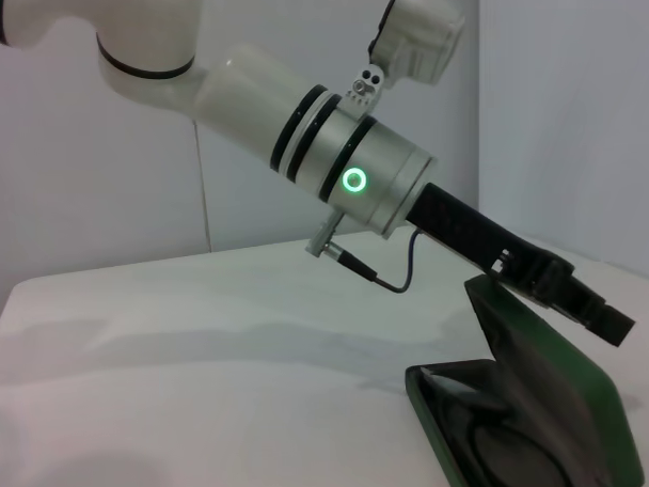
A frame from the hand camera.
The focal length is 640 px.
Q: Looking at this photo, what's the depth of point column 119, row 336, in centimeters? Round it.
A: 55 cm or so.
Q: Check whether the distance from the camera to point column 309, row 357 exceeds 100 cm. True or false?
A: false
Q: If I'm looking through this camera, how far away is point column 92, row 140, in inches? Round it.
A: Around 28 in.
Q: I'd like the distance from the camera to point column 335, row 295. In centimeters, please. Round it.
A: The depth is 63 cm.
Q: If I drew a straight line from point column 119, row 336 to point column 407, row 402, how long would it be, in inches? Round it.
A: roughly 10 in
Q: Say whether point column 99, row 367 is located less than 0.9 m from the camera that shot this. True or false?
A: true
